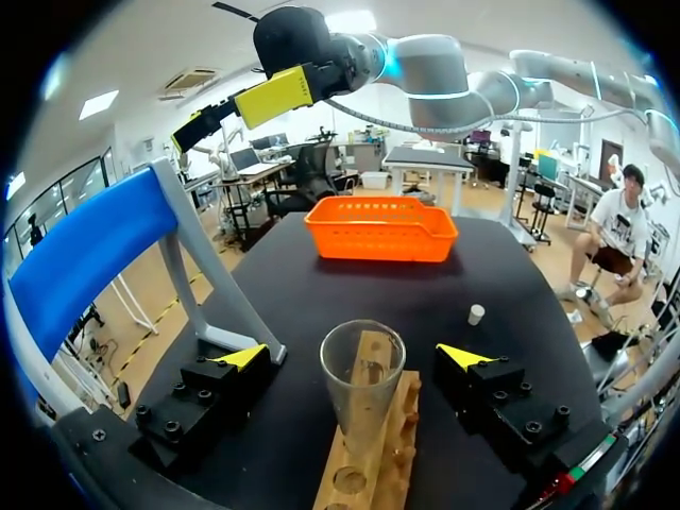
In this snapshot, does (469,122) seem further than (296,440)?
Yes

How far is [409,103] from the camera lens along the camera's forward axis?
25.9cm

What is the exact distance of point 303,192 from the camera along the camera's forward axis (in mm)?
1546

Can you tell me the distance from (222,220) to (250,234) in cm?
76.0

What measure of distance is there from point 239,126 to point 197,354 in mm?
3481

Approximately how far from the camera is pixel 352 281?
1.325ft

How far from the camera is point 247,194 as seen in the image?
2.444 m

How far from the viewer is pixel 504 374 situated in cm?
6.2

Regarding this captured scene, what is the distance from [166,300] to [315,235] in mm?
2020

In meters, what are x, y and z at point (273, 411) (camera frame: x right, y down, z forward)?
(-0.089, 0.170, 0.212)

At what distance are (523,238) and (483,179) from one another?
276.3cm

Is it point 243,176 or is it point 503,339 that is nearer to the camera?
point 503,339

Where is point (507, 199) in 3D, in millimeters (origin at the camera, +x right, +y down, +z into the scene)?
(1641, -696, 1868)

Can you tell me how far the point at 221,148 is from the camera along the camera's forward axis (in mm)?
2456

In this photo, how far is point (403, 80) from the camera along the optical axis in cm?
23.2

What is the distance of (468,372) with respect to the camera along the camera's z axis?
7.5 centimetres

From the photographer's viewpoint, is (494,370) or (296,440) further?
(296,440)
